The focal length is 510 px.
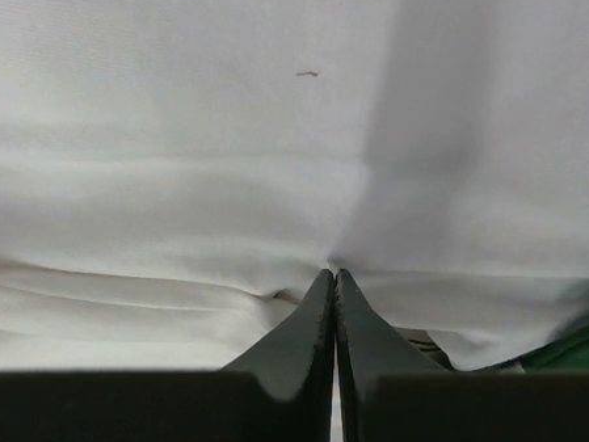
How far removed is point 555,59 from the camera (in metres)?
0.105

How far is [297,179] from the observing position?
0.136m

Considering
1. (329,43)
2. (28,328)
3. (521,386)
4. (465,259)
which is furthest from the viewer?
(28,328)

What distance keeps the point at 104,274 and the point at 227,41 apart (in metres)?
0.088

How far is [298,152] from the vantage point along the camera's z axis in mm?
131

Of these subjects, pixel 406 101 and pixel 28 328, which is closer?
pixel 406 101

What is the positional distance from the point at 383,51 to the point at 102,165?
0.083 meters

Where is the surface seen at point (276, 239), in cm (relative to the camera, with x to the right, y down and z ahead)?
(-0.5, 0.5, 14.8)

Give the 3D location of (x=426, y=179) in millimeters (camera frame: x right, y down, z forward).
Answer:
(35, -11, 130)

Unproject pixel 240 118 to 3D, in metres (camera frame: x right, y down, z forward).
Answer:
(-0.013, -0.025, 0.126)

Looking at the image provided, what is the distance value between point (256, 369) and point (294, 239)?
0.230 ft

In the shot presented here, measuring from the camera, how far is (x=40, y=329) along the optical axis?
17.3cm

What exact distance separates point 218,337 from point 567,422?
0.486 feet

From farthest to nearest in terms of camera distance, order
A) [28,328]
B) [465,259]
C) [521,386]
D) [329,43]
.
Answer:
[28,328] > [465,259] > [329,43] > [521,386]

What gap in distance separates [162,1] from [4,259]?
100mm

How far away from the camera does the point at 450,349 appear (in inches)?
6.20

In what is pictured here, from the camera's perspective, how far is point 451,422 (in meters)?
0.032

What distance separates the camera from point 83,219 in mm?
153

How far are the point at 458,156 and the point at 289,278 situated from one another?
0.063m

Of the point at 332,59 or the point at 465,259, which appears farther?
the point at 465,259

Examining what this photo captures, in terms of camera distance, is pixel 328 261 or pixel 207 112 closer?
pixel 207 112

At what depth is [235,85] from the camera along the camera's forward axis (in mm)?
121

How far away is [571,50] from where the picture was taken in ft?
0.337
